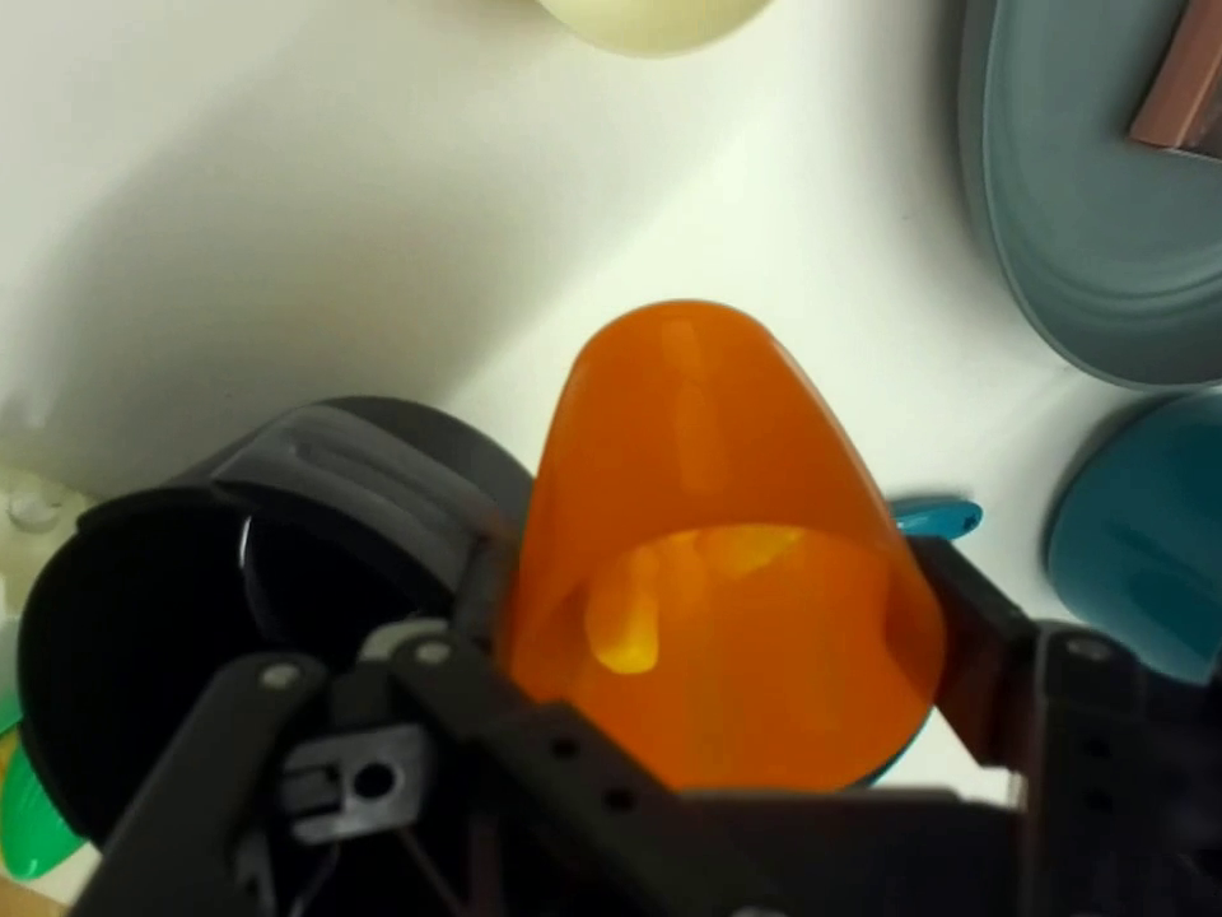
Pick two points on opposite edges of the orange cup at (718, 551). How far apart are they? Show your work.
Physical span ≈ 6.4 cm
Edge pixels: (530, 508), (929, 600)
Span in pixels = √((929 - 530)² + (600 - 508)²) = 409 px
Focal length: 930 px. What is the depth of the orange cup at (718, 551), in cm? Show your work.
Depth = focal length · physical span / span in pixels = 930 · 6.4 / 409 = 14.6 cm
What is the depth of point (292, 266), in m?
0.237
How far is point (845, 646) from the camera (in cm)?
16.4
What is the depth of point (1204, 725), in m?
0.112
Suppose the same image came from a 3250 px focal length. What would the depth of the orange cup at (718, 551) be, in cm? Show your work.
Depth = focal length · physical span / span in pixels = 3250 · 6.4 / 409 = 50.9 cm
